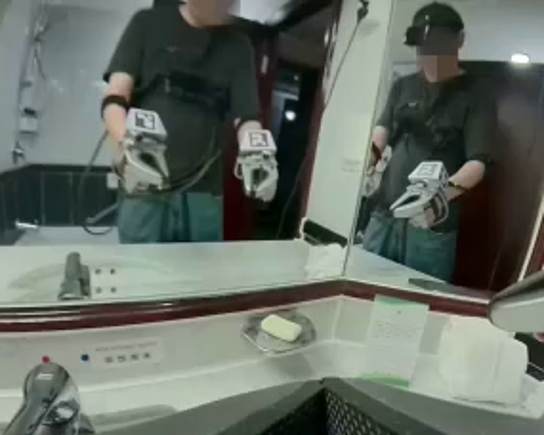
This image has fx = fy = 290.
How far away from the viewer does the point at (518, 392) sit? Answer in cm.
32.0 centimeters
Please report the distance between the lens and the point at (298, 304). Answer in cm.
47.3 centimeters
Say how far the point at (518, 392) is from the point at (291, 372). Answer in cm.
39.3 centimeters
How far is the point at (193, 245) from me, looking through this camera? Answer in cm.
98.6 centimeters
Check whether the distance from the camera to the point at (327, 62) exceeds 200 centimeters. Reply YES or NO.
NO
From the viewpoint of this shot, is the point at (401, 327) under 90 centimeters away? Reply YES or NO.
YES
